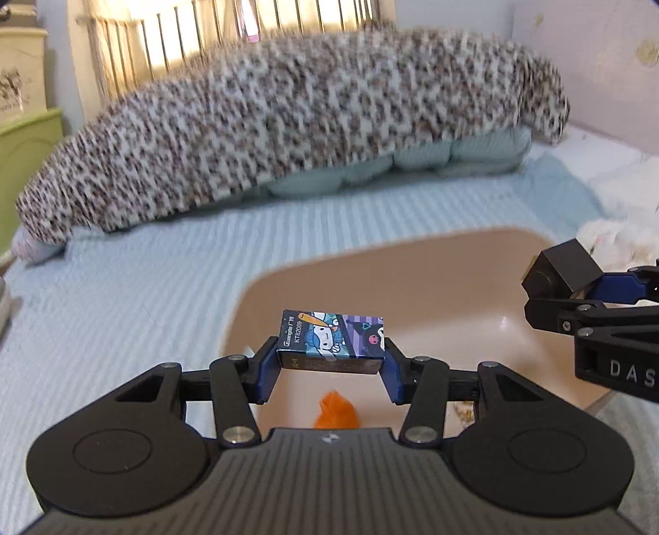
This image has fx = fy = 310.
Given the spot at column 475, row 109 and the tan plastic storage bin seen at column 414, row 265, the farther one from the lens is the spot at column 475, row 109.
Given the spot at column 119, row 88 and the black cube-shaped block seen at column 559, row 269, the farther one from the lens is the spot at column 119, row 88.
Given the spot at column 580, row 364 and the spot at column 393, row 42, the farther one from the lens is the spot at column 393, row 42.
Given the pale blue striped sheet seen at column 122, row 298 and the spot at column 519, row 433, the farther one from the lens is the pale blue striped sheet seen at column 122, row 298.
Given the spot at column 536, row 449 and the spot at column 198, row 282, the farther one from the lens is the spot at column 198, row 282.
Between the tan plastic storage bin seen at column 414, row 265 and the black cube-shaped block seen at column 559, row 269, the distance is 6.3 inches.
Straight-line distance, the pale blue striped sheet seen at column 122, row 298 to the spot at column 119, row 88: 58.9 inches.
